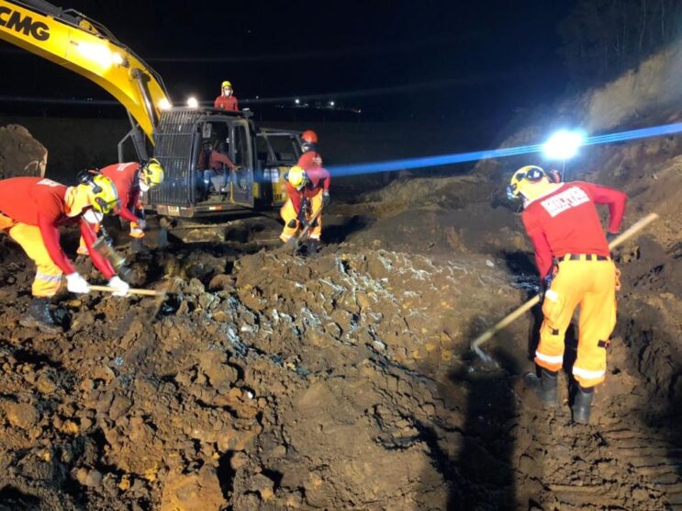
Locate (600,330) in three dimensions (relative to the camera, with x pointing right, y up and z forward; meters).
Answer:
(2.04, -0.59, 3.54)

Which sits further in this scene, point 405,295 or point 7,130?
point 7,130

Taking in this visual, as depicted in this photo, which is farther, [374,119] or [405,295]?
[374,119]

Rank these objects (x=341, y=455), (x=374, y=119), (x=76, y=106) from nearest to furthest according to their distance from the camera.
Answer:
(x=341, y=455) < (x=76, y=106) < (x=374, y=119)

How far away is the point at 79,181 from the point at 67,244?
151 inches

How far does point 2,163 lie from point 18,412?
6.15 metres

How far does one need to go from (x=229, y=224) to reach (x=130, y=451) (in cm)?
591

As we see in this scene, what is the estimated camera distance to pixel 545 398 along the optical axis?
3.88 meters

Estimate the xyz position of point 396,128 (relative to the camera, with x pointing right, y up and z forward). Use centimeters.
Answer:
(245, 566, 2011)

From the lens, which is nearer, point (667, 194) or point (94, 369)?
point (94, 369)

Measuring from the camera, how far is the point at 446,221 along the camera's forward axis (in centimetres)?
884

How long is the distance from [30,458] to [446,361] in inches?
135

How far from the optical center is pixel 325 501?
2.89m

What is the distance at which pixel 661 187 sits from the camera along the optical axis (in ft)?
24.8

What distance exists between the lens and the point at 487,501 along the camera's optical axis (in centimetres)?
293

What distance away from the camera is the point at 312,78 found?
105 feet

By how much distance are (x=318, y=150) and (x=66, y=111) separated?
10.8 metres

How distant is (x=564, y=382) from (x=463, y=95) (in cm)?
2619

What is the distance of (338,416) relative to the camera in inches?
139

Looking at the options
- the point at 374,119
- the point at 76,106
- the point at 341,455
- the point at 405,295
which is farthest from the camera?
the point at 374,119

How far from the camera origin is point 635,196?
800 centimetres

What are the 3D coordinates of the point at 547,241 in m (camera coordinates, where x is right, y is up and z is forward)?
(1.69, 0.12, 3.70)

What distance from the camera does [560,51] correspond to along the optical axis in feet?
53.9
